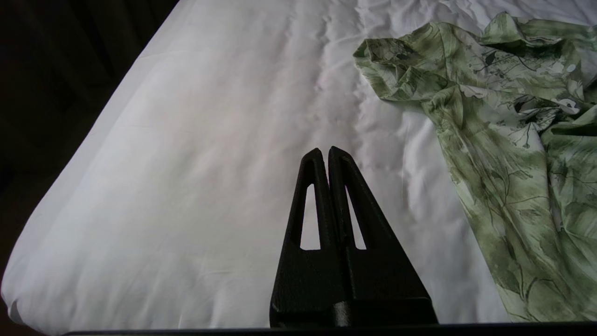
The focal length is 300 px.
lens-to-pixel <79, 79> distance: 117.3 cm
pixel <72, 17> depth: 111.5 cm
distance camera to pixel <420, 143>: 40.6 cm
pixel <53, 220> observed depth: 27.1 cm
